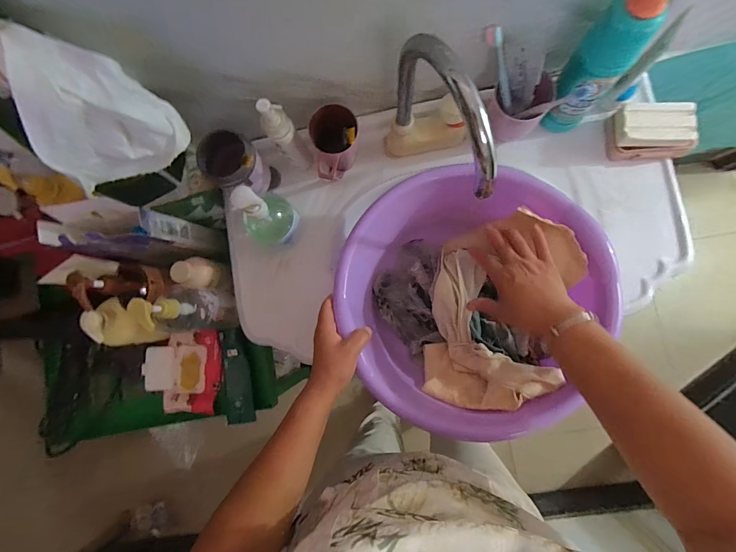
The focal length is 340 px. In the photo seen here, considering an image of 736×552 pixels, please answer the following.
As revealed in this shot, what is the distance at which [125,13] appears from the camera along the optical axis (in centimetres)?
37.2

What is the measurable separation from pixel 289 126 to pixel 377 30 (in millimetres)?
173

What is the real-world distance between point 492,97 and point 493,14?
0.11 metres

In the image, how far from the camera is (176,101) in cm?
48.0

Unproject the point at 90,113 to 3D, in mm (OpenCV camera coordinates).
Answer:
(-254, -149, 311)

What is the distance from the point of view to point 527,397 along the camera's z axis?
17.20 inches

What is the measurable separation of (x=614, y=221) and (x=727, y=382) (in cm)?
89.8

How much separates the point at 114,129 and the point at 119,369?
612 millimetres

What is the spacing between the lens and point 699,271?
128.9cm

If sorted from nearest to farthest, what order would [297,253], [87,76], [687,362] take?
[87,76] < [297,253] < [687,362]

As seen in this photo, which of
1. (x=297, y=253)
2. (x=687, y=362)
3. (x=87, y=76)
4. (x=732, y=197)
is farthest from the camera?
(x=687, y=362)

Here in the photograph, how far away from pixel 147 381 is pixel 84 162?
0.49 metres

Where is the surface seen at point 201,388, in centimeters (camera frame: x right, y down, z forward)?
(-33.8, 22.7, 68.6)

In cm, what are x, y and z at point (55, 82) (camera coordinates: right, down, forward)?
(-26.1, -16.2, 28.3)

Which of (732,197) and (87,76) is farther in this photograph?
(732,197)

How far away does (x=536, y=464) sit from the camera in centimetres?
116.8

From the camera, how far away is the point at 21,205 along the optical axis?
55.0 centimetres

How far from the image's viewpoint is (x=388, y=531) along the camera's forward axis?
0.23m

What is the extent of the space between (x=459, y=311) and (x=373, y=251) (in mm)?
157

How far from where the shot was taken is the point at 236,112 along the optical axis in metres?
0.52

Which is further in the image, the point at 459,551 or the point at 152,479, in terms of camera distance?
the point at 152,479

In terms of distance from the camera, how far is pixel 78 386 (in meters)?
0.71

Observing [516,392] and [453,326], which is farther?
[453,326]
